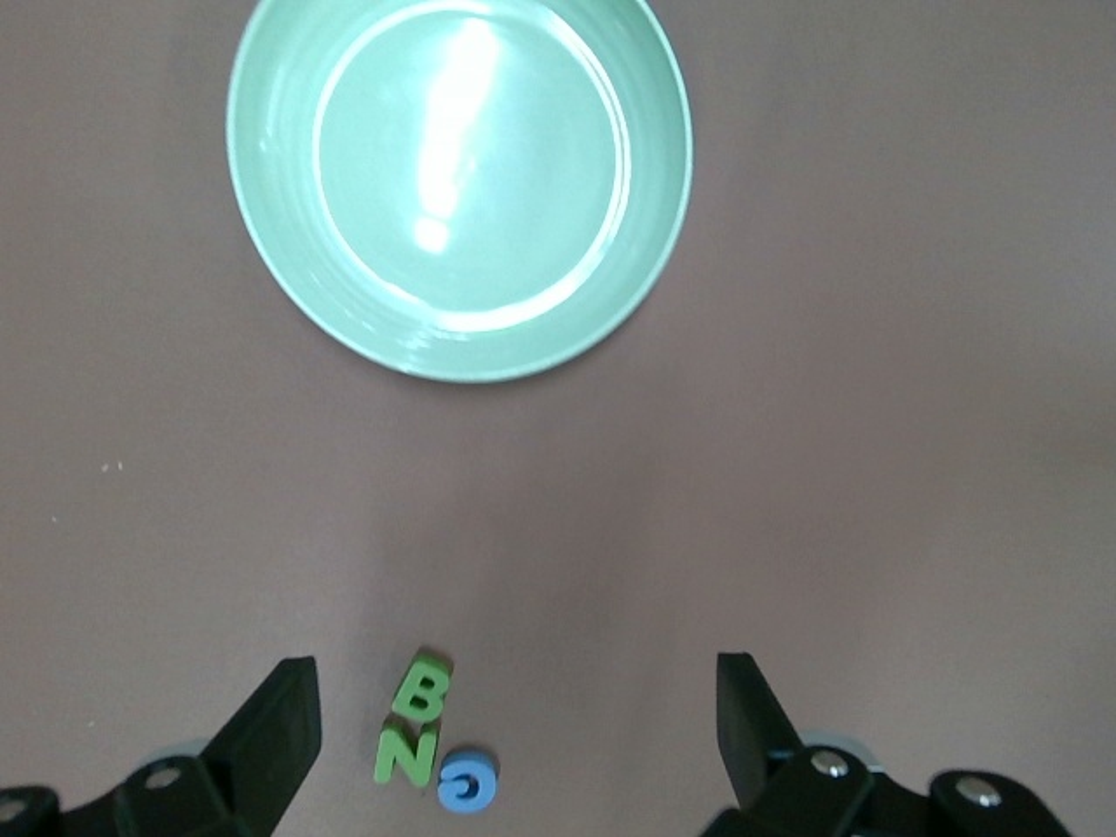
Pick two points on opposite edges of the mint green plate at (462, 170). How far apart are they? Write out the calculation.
Physical size: about 19.4 cm
Edges: (236, 190), (687, 190)
Size in the image = 687 - 236 = 451 px
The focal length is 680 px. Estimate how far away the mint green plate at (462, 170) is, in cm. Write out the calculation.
Distance = focal length * physical size / size in the image = 680 * 19.4 / 451 = 29.3 cm
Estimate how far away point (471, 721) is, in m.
0.361
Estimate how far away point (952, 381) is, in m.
0.358
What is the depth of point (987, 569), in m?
0.380
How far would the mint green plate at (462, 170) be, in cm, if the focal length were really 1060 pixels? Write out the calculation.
Distance = focal length * physical size / size in the image = 1060 * 19.4 / 451 = 45.6 cm
